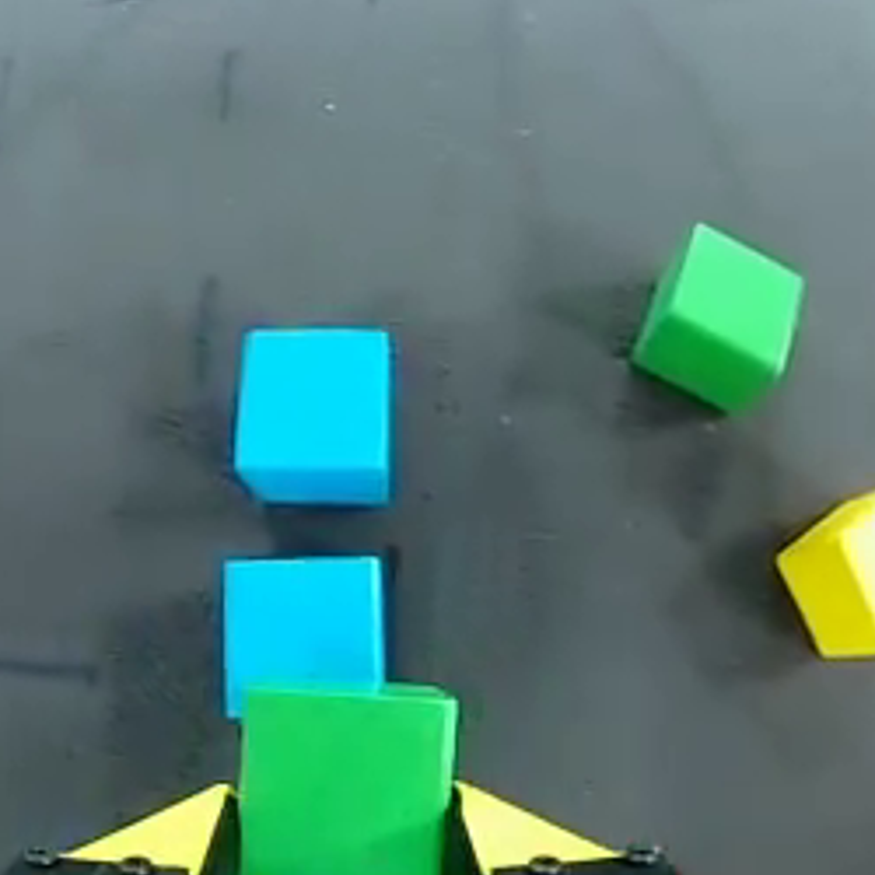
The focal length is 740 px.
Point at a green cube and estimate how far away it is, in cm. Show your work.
Position in the image: (348, 771)
Endpoints: (239, 784), (449, 795)
Span in the image = √((449 − 239)² + (795 − 784)²) = 210 px
Actual span ≈ 3.0 cm
Distance = focal length × actual span ÷ span in the image = 740 × 3.0 ÷ 210 = 10.6 cm
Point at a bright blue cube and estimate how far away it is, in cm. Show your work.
Position in the image: (316, 386)
Endpoints: (239, 418), (390, 418)
Span in the image = 390 − 239 = 151 px
Actual span ≈ 3.0 cm
Distance = focal length × actual span ÷ span in the image = 740 × 3.0 ÷ 151 = 14.7 cm
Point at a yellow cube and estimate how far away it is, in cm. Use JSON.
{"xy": [869, 572], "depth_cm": 12.9}
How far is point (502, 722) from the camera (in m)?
0.159
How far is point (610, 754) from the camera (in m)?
0.156
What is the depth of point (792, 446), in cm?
16.7
